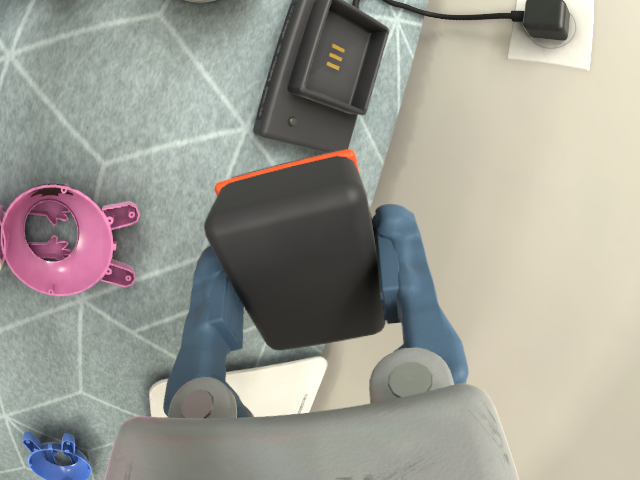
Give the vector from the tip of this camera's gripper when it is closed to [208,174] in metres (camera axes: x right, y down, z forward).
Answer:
(-0.080, -0.054, 0.109)

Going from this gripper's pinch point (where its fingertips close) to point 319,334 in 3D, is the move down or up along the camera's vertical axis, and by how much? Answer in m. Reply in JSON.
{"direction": "down", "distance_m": 0.033}

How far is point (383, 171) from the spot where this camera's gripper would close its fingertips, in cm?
25.7

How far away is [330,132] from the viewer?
25.1 cm

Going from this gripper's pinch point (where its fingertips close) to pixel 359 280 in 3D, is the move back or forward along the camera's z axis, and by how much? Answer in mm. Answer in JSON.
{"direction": "back", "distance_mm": 21}

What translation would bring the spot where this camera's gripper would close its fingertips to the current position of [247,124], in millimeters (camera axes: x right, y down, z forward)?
(-51, -94, 110)

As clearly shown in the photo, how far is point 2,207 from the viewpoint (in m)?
0.136

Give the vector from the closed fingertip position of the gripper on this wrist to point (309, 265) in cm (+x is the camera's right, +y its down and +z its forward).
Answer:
(0.2, 0.4, -2.5)

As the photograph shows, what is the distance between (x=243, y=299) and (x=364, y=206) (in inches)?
2.06

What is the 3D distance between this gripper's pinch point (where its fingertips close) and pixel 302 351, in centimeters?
28.4

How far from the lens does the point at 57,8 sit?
11.7 cm

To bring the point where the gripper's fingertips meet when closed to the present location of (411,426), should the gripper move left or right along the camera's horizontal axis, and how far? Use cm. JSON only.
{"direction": "right", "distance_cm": 1.9}

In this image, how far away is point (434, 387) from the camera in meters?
0.057

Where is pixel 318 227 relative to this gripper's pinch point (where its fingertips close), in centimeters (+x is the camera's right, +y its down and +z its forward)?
(0.5, -0.7, -3.3)

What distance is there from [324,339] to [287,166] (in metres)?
0.067

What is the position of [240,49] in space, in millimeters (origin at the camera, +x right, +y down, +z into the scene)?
(-60, -143, 204)

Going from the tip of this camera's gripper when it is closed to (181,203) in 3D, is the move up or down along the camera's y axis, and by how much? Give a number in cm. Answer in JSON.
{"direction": "up", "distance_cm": 3.2}

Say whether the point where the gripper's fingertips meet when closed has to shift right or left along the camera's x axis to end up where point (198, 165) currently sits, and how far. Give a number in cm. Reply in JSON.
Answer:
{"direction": "left", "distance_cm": 8.6}

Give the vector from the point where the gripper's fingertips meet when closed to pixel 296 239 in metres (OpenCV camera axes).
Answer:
(-0.001, -0.004, -0.031)

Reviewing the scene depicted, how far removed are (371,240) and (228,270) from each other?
4.6 centimetres
